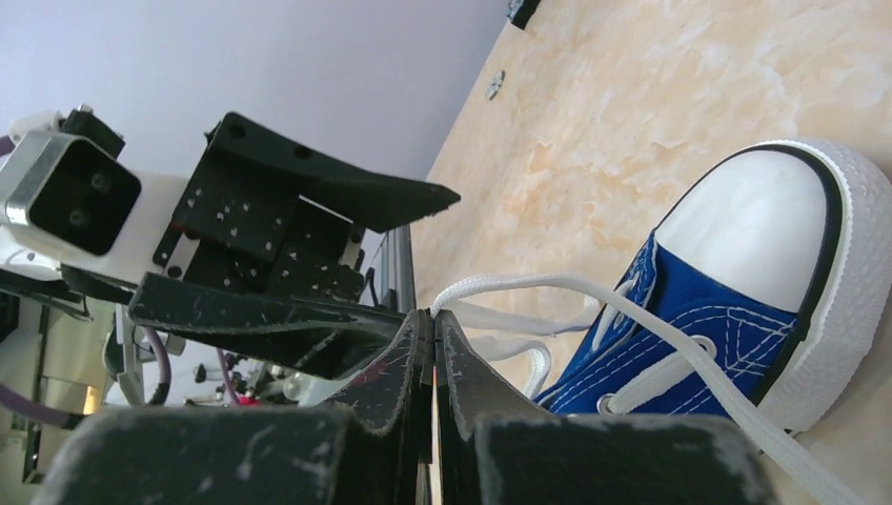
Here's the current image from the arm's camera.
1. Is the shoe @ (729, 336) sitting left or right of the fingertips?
Right
